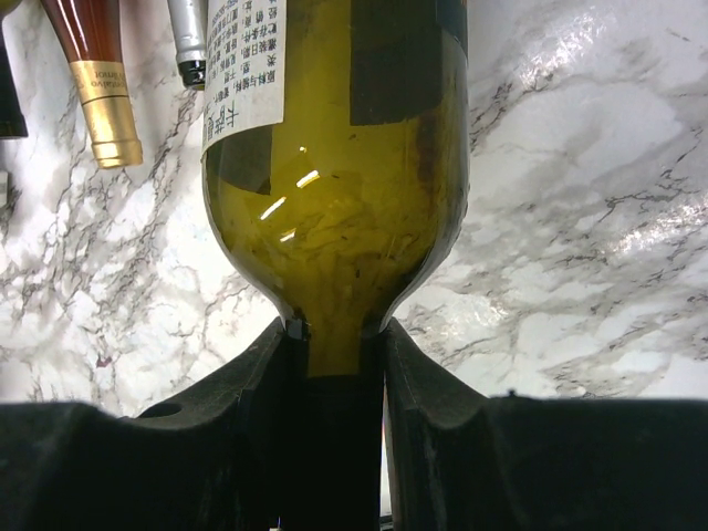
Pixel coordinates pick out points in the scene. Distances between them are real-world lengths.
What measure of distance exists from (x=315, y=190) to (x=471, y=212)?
0.501 feet

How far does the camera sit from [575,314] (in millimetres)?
227

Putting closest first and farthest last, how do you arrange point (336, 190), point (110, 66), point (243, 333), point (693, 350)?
point (336, 190) → point (693, 350) → point (110, 66) → point (243, 333)

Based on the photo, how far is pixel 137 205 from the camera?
13.06 inches

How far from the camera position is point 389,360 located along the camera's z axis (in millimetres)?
103

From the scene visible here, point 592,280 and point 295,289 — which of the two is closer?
point 295,289

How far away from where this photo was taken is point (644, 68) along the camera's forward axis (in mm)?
187

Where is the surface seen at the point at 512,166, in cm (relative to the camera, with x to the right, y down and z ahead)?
(7.9, -5.2, 21.9)

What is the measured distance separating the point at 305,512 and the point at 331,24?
0.122 metres

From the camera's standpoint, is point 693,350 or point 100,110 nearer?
point 693,350

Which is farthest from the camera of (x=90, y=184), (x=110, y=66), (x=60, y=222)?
(x=60, y=222)

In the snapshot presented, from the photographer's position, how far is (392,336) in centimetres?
11.8

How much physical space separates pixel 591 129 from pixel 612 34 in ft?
0.132

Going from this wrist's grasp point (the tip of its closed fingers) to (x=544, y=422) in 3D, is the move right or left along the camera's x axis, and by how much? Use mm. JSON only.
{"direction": "right", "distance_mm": 20}

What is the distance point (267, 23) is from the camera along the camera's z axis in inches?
3.88

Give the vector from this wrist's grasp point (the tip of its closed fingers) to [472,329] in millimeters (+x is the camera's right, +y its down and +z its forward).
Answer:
(73, 16, 102)

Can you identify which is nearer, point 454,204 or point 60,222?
point 454,204

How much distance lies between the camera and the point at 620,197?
204 mm

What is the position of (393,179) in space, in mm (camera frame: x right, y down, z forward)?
(8, -21, 100)

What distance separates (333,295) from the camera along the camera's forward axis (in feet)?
0.356

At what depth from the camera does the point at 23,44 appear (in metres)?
0.333

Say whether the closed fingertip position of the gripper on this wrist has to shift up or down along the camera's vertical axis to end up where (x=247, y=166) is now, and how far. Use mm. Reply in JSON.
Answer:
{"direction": "up", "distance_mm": 44}

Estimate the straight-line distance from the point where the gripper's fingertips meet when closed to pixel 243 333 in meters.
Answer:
0.194

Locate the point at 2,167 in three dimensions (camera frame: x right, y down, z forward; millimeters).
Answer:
(-319, -91, 385)

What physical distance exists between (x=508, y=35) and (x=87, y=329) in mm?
414

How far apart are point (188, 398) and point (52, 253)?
0.399 m

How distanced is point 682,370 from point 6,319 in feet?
1.924
